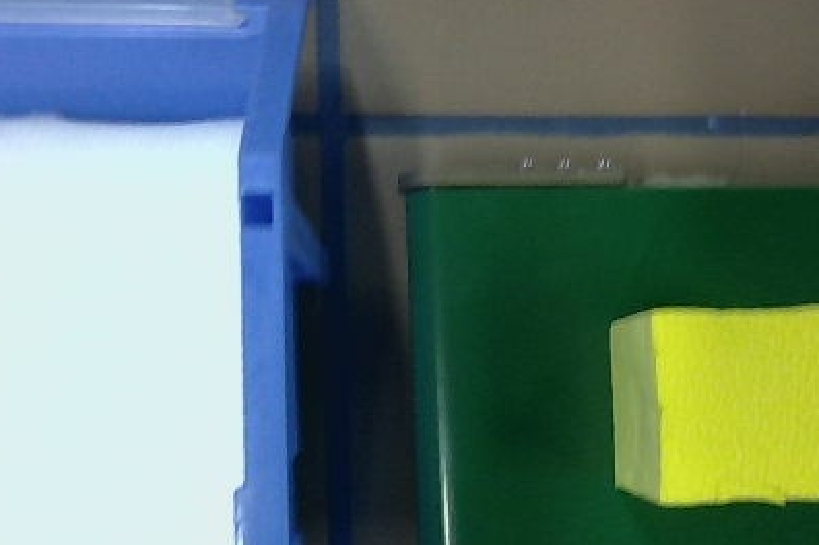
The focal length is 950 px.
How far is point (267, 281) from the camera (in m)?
0.268
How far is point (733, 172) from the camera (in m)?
0.420
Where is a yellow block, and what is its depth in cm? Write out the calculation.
Pixel: (733, 407)
Endpoints: (725, 308), (730, 504)
Size in the image = sqrt((730 - 725)**2 + (504 - 308)**2) = 196 px
Real size ~ 6.2 cm
Distance from the camera = focal length * real size / size in the image = 950 * 6.2 / 196 = 30.1 cm
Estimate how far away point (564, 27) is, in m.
0.415
